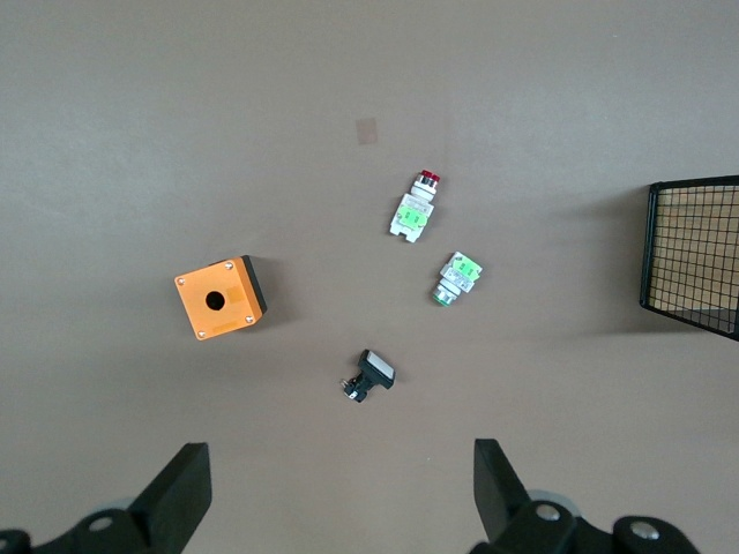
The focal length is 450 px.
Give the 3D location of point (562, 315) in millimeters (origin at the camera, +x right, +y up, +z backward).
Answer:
(245, -43, -575)

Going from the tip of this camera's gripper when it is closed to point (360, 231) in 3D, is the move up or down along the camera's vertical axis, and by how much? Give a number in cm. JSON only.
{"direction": "up", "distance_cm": 12.5}

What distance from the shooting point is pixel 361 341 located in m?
0.576

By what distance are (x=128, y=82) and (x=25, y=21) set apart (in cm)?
12.5

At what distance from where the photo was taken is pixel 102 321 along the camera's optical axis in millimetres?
566

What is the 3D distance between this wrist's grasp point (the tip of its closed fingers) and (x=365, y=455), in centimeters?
47.2

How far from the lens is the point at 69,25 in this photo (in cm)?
50.6

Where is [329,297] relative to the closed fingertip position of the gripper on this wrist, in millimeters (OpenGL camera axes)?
(-44, 43, -401)

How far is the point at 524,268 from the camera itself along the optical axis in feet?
1.848

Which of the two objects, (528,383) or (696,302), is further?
(528,383)

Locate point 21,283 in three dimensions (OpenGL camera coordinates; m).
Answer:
(-0.441, -0.002, -0.556)

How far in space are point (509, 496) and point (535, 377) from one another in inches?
20.13

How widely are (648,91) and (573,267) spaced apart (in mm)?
224

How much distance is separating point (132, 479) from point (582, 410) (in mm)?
617

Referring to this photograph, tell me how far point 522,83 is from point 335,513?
0.608 m

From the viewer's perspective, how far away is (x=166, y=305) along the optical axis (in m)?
0.564

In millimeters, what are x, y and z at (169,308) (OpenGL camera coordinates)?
(-258, -34, -564)

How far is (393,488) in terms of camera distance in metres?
0.613

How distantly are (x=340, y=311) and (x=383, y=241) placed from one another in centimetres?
10.4

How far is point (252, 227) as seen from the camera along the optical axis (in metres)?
0.549

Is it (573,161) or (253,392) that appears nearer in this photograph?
(573,161)

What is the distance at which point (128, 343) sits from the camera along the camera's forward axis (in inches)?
22.49

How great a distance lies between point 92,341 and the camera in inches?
22.43

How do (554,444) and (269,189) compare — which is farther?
(554,444)

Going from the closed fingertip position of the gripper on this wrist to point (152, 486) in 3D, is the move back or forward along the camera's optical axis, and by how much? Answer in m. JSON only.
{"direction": "back", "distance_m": 0.044}
